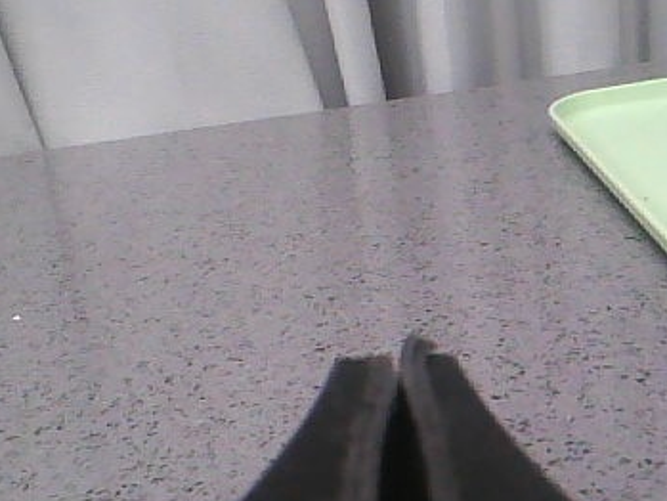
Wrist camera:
(1) Depth to the point at x=446, y=79, please. Roughly is fine.
Solution: 641 millimeters.
(2) Does the point at x=467, y=253 sit beyond the 200 millimeters mark from the camera? (yes/no)
Solution: Yes.
(3) How far is the point at x=239, y=366 from where the picture was taken? Roughly is fine.
Solution: 335 millimeters.
(4) what's the real distance the point at x=583, y=92 to the point at x=239, y=366
Roughly is fine.
Solution: 303 millimeters.
(5) i need the depth for the point at x=583, y=92
Roughly is fine.
Solution: 539 millimeters.
